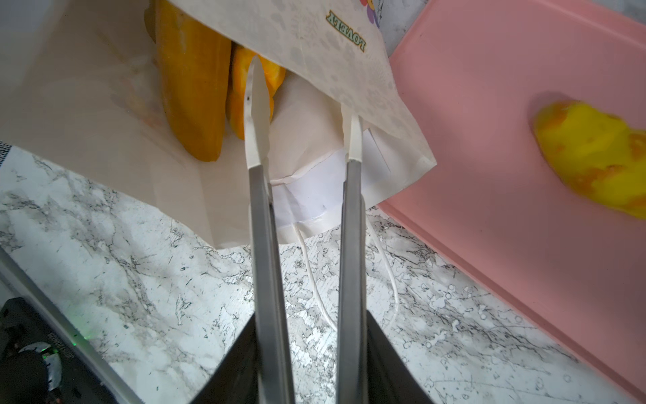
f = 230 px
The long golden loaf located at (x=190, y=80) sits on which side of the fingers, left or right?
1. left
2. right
1. left
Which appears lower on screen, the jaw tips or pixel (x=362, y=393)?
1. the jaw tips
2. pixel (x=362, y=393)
2. pixel (x=362, y=393)
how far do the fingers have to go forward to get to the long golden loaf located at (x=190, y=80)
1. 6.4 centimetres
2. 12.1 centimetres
2. 12.1 centimetres
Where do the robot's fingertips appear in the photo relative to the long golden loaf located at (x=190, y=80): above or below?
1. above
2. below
2. below
